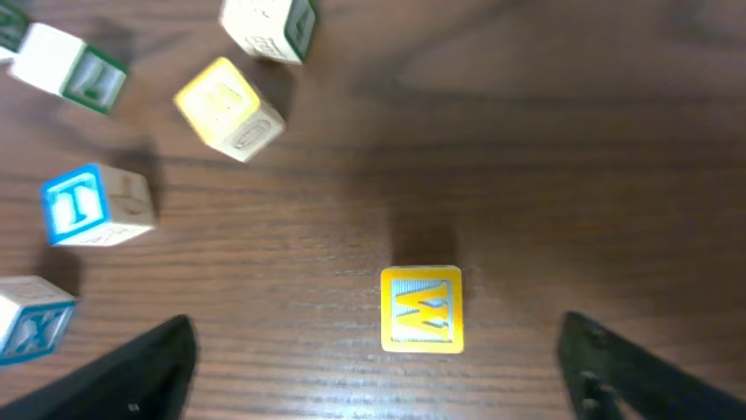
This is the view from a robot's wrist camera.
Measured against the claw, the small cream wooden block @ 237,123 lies left.
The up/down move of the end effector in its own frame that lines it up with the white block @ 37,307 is 2 inches down.
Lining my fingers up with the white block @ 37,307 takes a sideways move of 6 inches left.
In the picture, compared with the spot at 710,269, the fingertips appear lower.
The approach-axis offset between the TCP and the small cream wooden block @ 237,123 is 4 inches.
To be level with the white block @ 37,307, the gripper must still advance 3 inches.
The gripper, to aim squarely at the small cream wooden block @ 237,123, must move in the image up.
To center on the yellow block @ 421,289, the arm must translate right.
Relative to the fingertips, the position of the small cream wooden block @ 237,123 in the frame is higher.
